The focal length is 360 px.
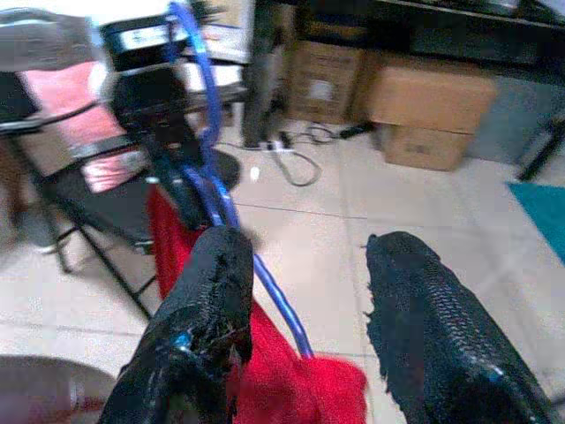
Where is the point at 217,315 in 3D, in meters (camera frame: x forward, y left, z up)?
(0.062, 0.011, -0.019)

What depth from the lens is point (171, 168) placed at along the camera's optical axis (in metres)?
0.243

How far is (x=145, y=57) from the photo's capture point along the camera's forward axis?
0.775 ft

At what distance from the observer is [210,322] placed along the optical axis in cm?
6.0

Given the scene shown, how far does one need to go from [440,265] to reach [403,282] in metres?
0.010

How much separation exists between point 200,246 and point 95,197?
904 millimetres

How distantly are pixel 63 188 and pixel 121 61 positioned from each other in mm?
785

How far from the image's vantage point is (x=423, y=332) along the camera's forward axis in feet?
0.217

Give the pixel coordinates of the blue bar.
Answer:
(266, 283)

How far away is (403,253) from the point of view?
84mm

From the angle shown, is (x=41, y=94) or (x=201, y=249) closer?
(x=201, y=249)

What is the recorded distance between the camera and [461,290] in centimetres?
7.0

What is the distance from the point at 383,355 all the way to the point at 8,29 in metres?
0.354

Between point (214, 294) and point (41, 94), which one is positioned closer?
point (214, 294)

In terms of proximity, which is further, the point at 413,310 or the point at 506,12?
the point at 506,12

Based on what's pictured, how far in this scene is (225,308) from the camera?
6.4cm

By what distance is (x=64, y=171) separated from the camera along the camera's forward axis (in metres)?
0.910

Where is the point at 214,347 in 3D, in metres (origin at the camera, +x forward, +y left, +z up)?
(0.060, 0.012, -0.024)
